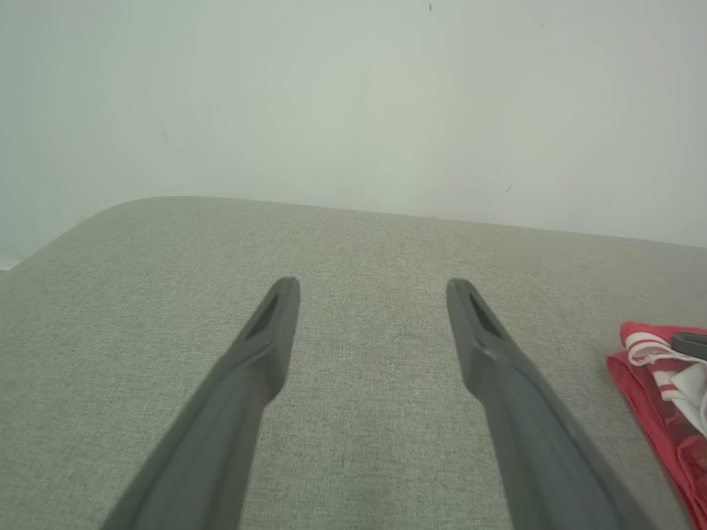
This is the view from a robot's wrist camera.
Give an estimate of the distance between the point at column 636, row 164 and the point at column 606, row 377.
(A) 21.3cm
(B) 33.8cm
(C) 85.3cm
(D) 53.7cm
(D) 53.7cm

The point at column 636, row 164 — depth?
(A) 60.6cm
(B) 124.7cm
(A) 60.6cm

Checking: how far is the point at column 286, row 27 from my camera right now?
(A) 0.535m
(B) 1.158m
(A) 0.535m

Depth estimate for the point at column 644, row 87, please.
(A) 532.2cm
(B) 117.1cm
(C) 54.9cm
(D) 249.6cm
(C) 54.9cm

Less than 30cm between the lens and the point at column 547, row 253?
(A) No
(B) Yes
(A) No

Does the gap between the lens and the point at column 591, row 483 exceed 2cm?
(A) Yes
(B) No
(A) Yes

